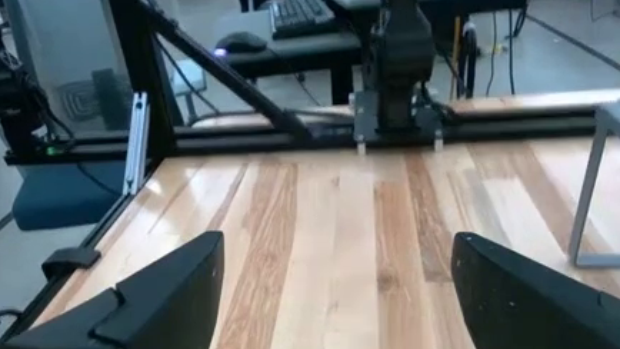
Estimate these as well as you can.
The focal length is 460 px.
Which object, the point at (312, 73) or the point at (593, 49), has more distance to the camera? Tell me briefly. The point at (593, 49).
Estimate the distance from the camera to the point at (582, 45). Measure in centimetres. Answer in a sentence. I'd say 390.4 centimetres.
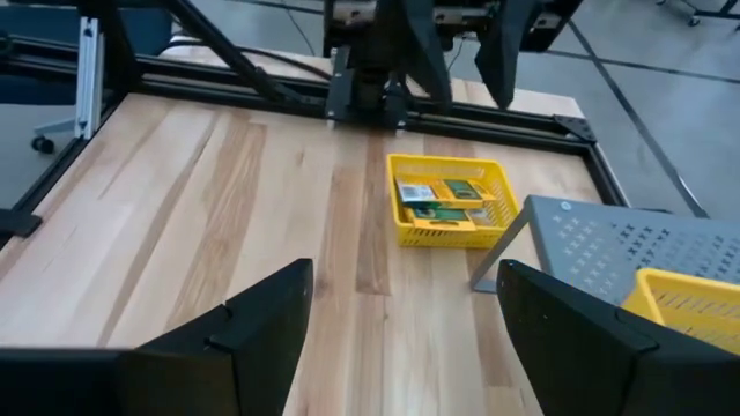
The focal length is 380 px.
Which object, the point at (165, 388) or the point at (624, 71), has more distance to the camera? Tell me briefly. The point at (624, 71).
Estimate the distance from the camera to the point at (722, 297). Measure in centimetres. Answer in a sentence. I'd say 21.0 centimetres.
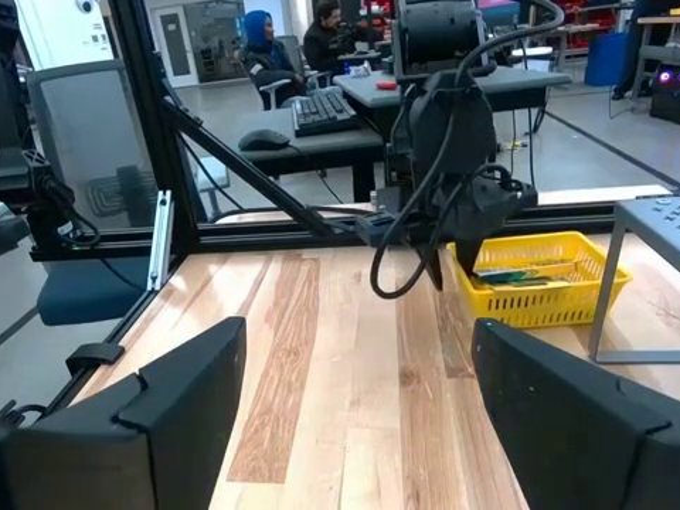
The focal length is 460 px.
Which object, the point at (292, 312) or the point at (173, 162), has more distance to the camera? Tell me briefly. The point at (173, 162).
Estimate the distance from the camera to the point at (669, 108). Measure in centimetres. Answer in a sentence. I'd say 431.9 centimetres.
